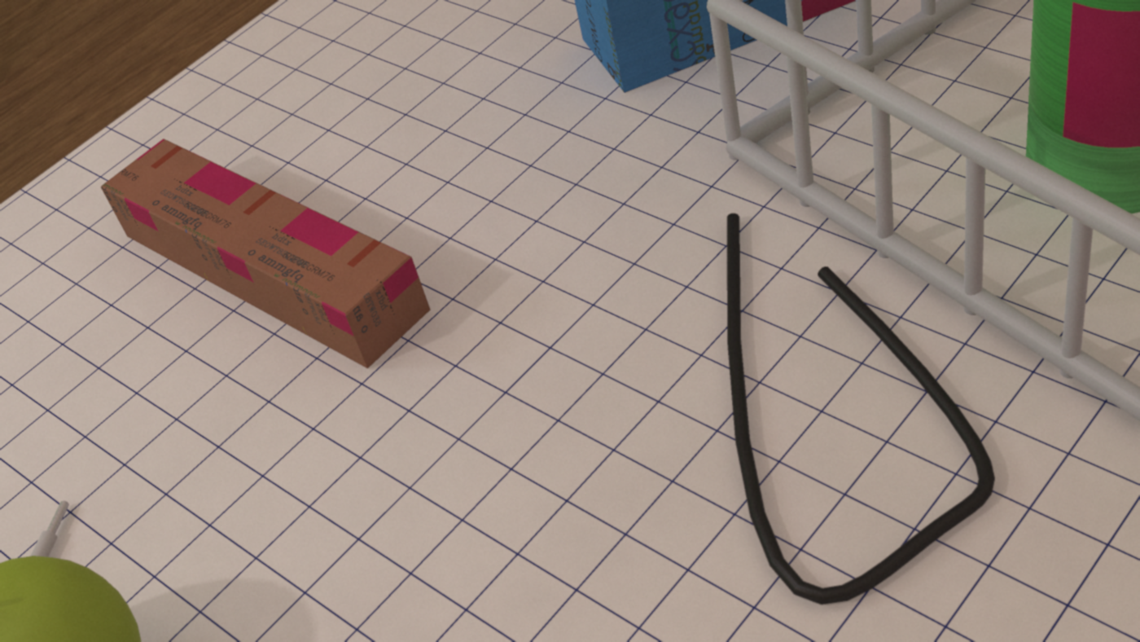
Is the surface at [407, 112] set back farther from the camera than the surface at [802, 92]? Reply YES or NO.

YES

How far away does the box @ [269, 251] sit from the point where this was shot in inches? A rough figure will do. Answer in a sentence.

Relative to the camera, the box @ [269, 251] sits at a depth of 28 in.

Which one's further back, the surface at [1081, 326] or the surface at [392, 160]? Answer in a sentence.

Of the surface at [1081, 326] and the surface at [392, 160], the one with the larger depth is the surface at [392, 160].

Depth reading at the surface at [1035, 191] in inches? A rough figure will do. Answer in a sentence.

The camera sees the surface at [1035, 191] at a depth of 22 in.

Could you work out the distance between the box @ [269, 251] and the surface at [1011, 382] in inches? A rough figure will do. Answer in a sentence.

The box @ [269, 251] and the surface at [1011, 382] are 14 in apart.

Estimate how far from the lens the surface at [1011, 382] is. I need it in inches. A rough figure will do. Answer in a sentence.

Relative to the camera, the surface at [1011, 382] sits at a depth of 24 in.

